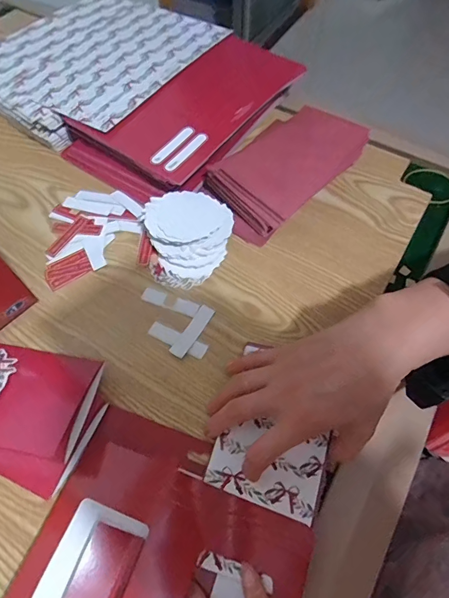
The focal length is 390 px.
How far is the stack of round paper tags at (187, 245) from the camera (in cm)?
40.8
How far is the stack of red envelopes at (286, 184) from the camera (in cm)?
44.9
